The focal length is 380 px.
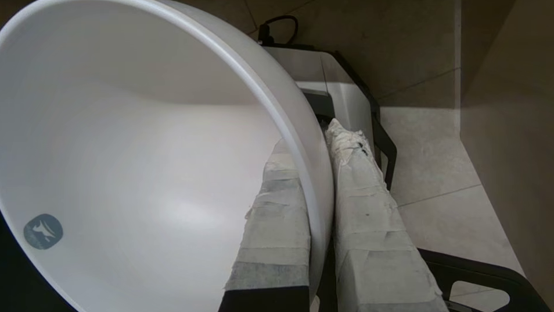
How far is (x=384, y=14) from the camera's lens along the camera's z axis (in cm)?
101.5

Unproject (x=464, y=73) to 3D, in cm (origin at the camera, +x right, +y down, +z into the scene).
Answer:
(43.8, -19.2, 86.1)

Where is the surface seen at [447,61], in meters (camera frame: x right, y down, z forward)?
(0.458, -0.253, 0.994)

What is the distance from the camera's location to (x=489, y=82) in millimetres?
591

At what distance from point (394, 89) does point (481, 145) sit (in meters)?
0.420

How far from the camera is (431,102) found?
3.382 ft

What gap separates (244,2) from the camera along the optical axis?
3.703ft

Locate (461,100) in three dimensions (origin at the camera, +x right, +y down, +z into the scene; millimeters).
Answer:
(471, -140, 944)

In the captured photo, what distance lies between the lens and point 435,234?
1.119 meters

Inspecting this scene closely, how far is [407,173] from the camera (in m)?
1.101

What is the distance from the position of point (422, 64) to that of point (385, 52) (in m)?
0.106

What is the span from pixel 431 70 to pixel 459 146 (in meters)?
0.225

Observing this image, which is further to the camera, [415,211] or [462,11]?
[415,211]

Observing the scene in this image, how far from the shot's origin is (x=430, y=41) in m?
0.996

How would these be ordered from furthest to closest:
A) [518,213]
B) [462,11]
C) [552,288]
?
[462,11] > [518,213] > [552,288]

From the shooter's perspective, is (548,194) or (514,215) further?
(514,215)

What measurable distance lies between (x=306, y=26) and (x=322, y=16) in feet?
0.172

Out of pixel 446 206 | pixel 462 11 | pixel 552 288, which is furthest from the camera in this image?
pixel 446 206

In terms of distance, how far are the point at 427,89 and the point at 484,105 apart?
401 millimetres

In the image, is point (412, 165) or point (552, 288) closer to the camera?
point (552, 288)

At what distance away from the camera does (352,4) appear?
1036 mm

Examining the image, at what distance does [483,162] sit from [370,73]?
0.493 meters

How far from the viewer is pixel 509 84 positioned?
46.8cm
